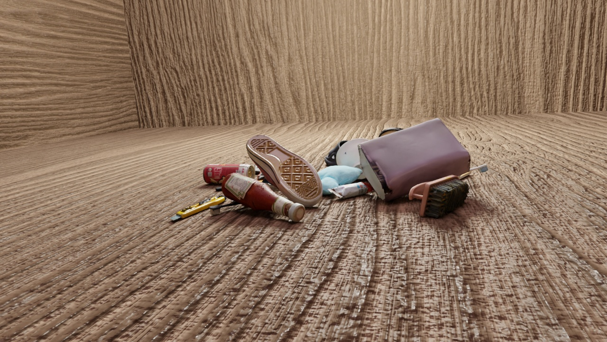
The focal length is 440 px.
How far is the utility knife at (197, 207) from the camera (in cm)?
92.8
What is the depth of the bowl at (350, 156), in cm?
111.6
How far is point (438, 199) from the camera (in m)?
0.805
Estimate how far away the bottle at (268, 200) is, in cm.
86.8
